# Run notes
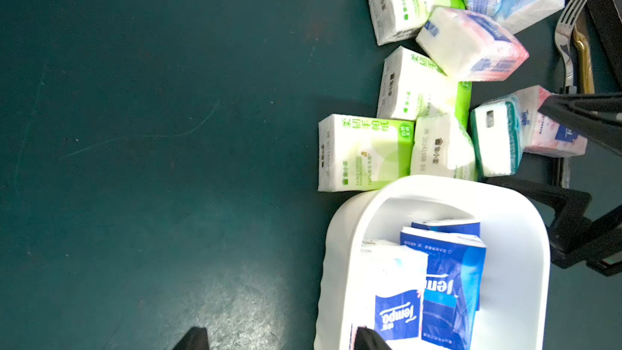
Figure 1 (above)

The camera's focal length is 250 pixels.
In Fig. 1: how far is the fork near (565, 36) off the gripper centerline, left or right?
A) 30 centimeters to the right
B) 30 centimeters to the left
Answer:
A)
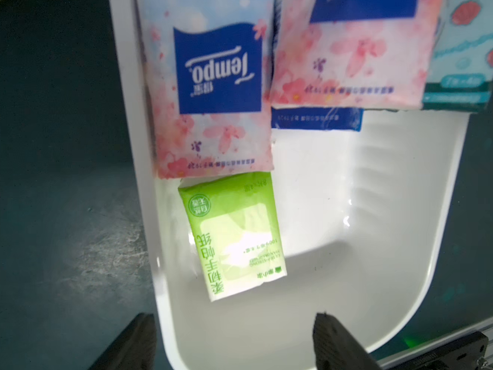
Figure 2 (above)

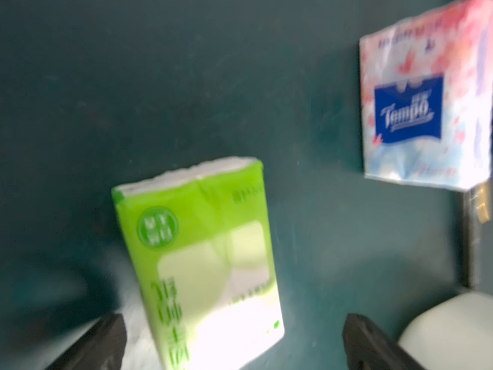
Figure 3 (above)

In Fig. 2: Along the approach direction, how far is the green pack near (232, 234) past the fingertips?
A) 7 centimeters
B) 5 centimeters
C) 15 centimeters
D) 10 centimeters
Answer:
B)
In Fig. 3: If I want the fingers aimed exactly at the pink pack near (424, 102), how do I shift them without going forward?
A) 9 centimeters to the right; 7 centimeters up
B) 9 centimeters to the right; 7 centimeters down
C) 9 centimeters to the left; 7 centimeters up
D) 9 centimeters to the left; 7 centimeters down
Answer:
A)
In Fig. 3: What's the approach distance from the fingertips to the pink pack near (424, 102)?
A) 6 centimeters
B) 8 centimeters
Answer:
A)
